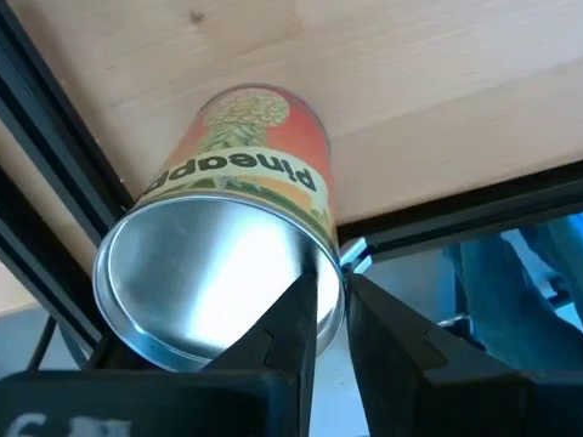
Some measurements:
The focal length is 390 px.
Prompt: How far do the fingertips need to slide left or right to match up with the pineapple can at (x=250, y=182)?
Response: left by 0.020 m

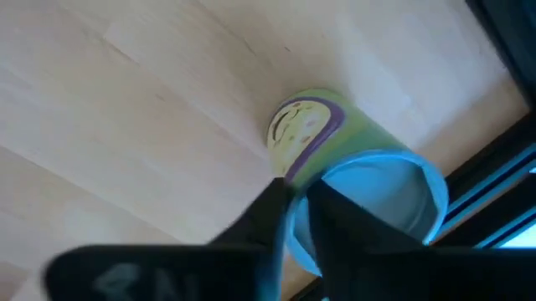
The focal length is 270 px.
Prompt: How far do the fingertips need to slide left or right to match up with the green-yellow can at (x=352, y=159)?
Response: right by 0.021 m

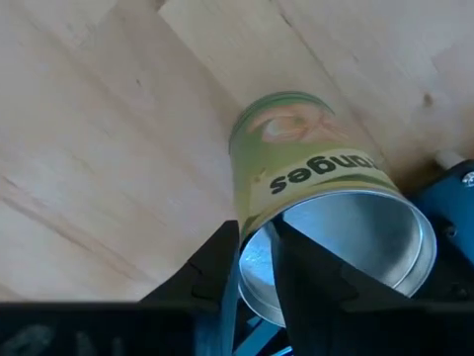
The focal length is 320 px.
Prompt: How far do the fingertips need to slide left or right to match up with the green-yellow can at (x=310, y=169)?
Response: right by 0.016 m

